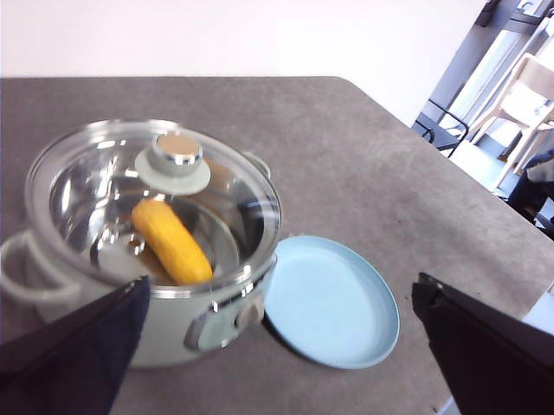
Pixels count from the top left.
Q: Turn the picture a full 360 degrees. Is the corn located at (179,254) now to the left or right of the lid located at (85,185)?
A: right
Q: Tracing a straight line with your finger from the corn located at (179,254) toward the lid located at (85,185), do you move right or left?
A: left
